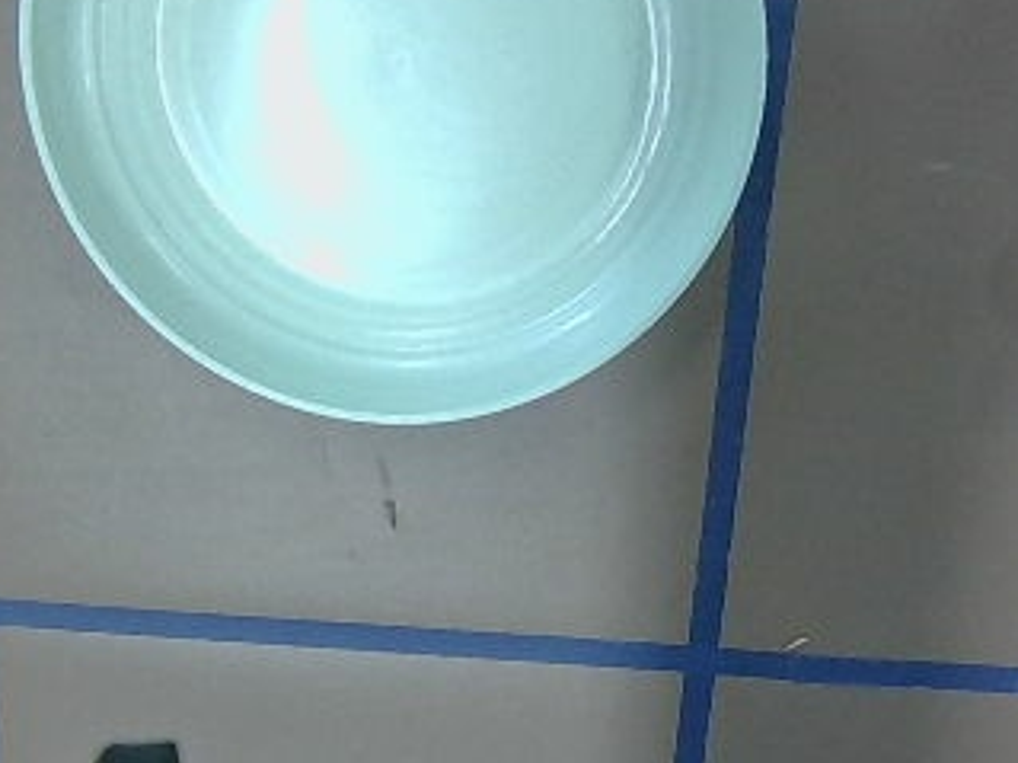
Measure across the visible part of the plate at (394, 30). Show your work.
Actual size ≈ 19.5 cm
Opposite edges: (20, 41), (764, 41)
Size in pixels = 764 - 20 = 744 px
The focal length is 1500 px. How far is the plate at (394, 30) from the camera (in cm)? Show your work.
Distance from the camera = focal length × actual size / size in pixels = 1500 × 19.5 / 744 = 39.3 cm
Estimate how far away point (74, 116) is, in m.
0.405
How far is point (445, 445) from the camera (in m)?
0.456
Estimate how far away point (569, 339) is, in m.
0.420
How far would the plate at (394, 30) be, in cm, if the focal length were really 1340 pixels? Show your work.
Distance from the camera = focal length × actual size / size in pixels = 1340 × 19.5 / 744 = 35.1 cm
